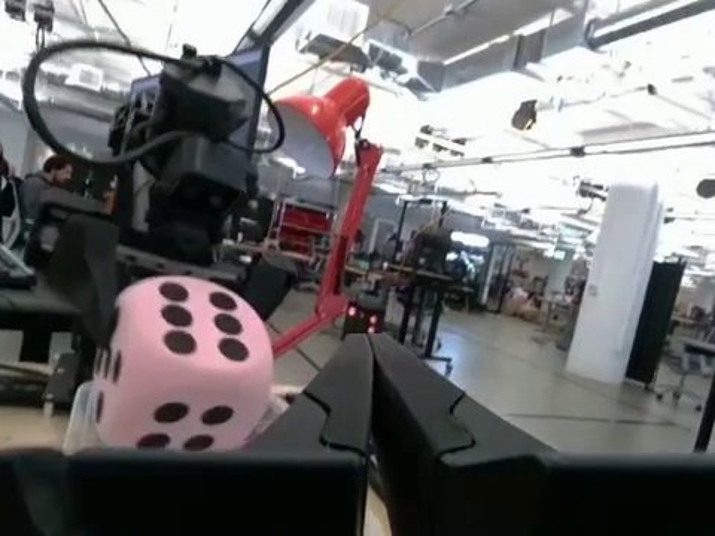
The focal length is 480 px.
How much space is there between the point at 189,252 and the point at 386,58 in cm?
524.6

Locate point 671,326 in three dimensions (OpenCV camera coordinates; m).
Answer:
(3.421, 0.646, 5.544)

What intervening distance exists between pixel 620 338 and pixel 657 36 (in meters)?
2.98

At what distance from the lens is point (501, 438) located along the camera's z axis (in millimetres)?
62

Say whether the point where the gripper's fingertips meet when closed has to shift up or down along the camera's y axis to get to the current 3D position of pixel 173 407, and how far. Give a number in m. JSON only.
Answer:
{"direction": "down", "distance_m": 0.050}

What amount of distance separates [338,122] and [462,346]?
5.58 m

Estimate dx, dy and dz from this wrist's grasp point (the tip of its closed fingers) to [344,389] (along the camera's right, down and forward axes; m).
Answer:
(-0.005, 0.000, -0.033)

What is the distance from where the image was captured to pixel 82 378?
26.77 inches

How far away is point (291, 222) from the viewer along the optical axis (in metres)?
5.66

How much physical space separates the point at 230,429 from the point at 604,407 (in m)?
5.30

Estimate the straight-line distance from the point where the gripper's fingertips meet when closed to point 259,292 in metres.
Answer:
0.25

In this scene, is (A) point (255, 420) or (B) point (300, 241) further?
(B) point (300, 241)

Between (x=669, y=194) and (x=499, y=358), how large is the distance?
2.72 m

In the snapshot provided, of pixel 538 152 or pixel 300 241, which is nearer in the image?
pixel 300 241

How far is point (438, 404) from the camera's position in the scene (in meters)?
0.07

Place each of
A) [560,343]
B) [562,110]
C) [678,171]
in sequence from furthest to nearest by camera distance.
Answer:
[560,343]
[678,171]
[562,110]

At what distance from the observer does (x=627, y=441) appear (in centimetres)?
396.3

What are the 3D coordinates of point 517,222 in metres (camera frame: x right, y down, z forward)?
(2.114, -0.604, 6.630)

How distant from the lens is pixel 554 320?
21.912 ft

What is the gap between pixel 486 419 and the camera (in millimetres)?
69

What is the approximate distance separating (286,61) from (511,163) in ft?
10.61

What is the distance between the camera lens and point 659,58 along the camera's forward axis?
4371mm

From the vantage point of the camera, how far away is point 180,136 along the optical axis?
1.148 feet

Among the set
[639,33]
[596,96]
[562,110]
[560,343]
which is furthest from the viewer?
[560,343]

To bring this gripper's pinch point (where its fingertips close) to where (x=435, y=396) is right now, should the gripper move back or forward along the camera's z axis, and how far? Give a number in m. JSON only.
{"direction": "back", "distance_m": 0.035}

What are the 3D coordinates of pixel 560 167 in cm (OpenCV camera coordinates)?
(259.6, -129.2, 642.9)

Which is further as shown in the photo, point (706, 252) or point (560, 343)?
point (560, 343)
